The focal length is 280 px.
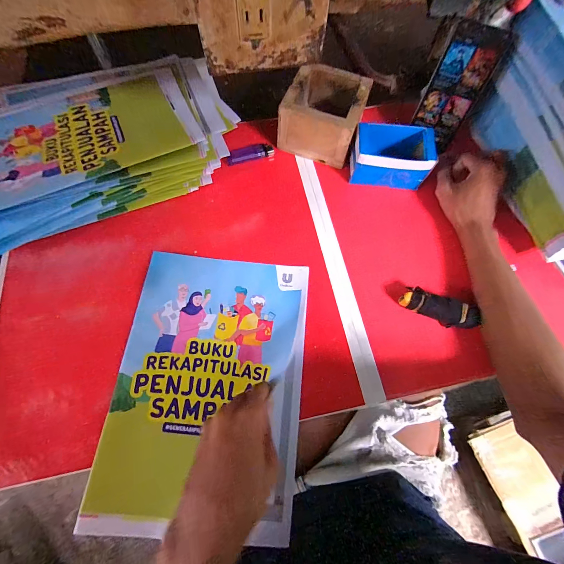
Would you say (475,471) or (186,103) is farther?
(475,471)

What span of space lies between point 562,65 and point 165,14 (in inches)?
18.46

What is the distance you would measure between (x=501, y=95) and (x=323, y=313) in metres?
0.438

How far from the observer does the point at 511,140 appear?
43.4 cm

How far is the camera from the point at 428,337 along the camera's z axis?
399 millimetres

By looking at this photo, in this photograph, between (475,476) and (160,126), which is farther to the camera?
(475,476)

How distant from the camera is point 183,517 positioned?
0.207 m

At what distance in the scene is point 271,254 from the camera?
0.421m

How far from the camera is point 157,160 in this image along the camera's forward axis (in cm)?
37.8

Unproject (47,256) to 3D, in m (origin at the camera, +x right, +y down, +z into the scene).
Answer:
(-0.335, -0.036, 0.402)

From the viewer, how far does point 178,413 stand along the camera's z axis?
0.338 meters

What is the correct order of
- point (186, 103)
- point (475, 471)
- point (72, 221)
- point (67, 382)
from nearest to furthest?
point (67, 382) < point (72, 221) < point (186, 103) < point (475, 471)

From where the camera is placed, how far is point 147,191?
419 millimetres

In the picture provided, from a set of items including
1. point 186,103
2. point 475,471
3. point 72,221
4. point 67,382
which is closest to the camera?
point 67,382

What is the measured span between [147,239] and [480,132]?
1.925 ft

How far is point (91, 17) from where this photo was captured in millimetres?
305

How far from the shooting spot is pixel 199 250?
416mm

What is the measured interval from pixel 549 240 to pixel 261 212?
16.09 inches

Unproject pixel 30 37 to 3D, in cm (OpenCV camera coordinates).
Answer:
(-27.0, -26.3, 30.3)

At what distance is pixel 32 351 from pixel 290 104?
0.487 m

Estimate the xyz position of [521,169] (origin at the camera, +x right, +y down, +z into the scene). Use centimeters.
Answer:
(35.9, -16.8, 42.3)

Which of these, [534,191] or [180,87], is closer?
[534,191]

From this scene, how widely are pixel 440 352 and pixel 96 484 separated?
0.444 m
